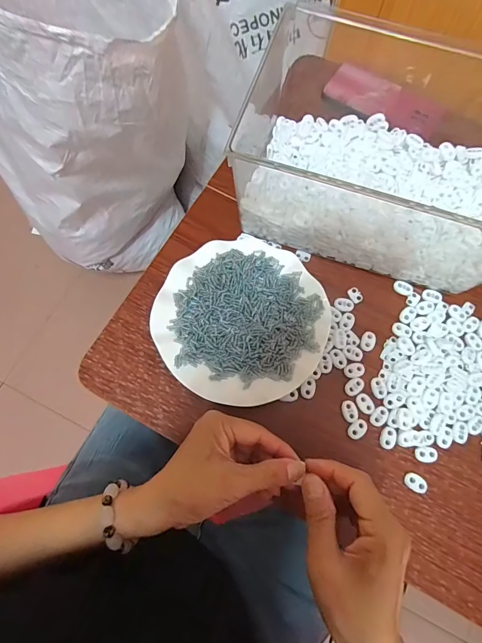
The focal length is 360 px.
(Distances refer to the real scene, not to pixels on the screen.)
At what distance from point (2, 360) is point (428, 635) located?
5.791 feet

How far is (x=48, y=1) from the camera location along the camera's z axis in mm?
592

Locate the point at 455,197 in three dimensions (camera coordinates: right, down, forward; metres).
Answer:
(0.259, -0.150, 0.440)

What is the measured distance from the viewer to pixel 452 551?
14.01 inches

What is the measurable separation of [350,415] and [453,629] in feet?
2.523

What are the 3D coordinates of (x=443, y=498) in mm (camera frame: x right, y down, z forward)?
(206, 180, 371)

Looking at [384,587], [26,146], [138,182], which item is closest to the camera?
[384,587]

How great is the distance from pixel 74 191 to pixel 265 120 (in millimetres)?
341

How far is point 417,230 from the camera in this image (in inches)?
16.84

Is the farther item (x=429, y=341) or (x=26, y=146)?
(x=26, y=146)

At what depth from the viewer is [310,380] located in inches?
15.58

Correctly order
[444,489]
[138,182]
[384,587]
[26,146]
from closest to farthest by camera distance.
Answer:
[384,587] → [444,489] → [26,146] → [138,182]

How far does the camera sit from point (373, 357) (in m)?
0.407

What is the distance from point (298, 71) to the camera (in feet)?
1.726

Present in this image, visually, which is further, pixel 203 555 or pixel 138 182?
pixel 138 182

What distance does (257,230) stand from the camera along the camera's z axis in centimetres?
43.9

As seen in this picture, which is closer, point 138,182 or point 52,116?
point 52,116

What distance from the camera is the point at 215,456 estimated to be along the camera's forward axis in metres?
0.288

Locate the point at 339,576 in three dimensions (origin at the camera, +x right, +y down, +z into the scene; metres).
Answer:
(0.067, 0.174, 0.248)

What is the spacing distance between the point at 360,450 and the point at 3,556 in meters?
0.321

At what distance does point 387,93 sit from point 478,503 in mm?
525

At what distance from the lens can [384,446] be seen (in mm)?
377

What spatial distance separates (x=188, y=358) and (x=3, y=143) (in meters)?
0.484
